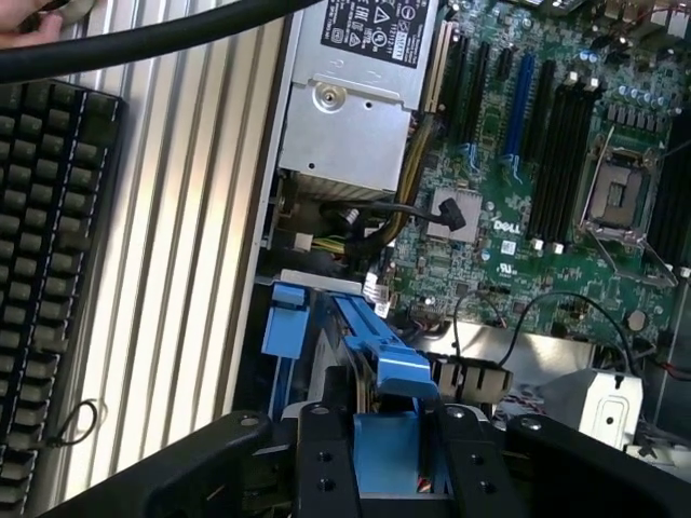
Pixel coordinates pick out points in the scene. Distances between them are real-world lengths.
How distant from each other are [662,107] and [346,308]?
0.40m

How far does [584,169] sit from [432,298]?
0.19 meters

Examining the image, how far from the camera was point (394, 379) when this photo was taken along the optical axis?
0.12 meters

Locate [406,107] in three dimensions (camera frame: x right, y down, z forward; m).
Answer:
(0.032, -0.081, 0.219)

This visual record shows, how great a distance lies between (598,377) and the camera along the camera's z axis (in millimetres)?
323

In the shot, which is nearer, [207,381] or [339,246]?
[339,246]

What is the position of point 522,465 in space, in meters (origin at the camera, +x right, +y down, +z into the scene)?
(0.043, 0.049, 0.102)

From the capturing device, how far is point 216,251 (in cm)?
37.7

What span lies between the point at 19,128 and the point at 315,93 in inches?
10.02

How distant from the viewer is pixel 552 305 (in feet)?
1.32

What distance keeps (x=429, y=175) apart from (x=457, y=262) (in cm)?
8.3

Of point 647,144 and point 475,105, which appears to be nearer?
point 475,105

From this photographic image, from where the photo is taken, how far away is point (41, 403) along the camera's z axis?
13.41 inches

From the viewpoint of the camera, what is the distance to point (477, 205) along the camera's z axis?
14.84 inches

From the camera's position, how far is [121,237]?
1.203 feet

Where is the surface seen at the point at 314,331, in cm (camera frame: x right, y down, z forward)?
(-1.7, 3.9, 24.6)

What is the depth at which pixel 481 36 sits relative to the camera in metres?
0.37

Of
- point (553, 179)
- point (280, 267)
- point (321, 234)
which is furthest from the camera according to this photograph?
point (553, 179)

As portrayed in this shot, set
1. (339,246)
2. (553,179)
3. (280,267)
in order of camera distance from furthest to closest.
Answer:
(553,179) > (339,246) > (280,267)

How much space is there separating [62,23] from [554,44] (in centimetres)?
42.3

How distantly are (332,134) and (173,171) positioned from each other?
208mm

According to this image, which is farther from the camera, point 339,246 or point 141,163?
point 141,163

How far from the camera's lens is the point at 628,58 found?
393 millimetres
